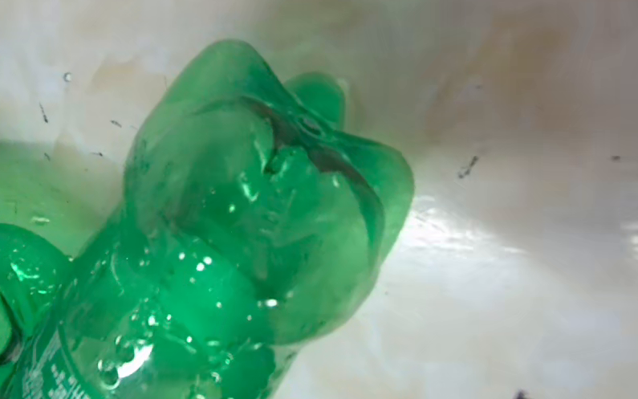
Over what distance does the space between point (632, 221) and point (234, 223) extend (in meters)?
0.096

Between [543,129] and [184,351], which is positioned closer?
[184,351]

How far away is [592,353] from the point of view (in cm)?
15.1

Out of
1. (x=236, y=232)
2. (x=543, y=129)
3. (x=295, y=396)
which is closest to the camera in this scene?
(x=236, y=232)

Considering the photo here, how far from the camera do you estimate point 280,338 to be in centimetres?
10.8

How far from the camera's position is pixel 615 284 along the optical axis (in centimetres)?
14.3

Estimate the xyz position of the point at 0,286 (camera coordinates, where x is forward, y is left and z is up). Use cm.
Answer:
(15.7, 9.6, -2.4)

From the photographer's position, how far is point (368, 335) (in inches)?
6.60

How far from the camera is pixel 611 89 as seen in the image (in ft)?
0.416

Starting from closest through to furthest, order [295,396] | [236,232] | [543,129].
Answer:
[236,232]
[543,129]
[295,396]

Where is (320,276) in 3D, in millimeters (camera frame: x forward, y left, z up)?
(101, 1, -12)

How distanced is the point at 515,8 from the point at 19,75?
152 millimetres

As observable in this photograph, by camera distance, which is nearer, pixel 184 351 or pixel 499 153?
pixel 184 351

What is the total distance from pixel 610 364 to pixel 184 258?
0.112 metres

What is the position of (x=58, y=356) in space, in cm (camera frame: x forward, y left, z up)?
(12.3, 6.0, -3.3)

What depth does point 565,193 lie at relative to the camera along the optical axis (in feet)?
0.451

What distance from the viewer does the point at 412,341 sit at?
6.47 inches

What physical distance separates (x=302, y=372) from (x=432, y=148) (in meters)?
0.081

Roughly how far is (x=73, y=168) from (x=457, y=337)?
5.12 inches

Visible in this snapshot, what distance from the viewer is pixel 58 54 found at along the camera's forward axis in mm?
162

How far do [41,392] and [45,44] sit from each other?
0.324 ft

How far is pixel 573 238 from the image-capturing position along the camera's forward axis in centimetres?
14.1

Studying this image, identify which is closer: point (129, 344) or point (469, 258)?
point (129, 344)
